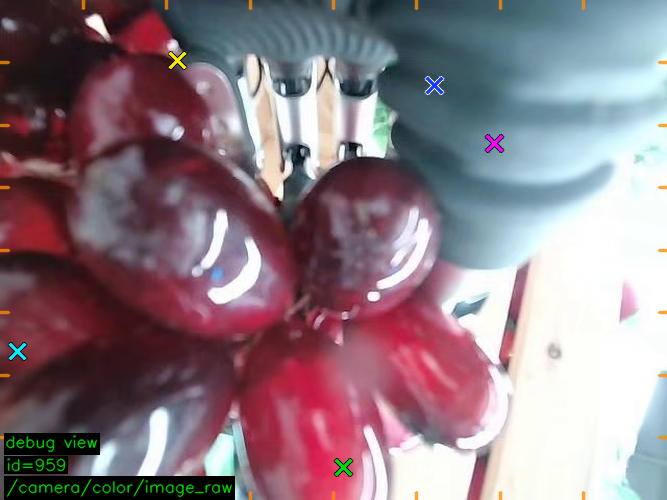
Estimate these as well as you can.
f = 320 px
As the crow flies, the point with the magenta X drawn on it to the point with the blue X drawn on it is 2.2 centimetres.
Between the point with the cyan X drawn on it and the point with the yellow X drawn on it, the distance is 10.0 centimetres.
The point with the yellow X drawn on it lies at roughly 11.3 centimetres from the camera.
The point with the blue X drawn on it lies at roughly 8.7 centimetres from the camera.
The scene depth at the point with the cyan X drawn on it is 7.2 centimetres.
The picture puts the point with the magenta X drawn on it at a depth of 8.8 centimetres.
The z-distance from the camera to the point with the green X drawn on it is 9.2 centimetres.
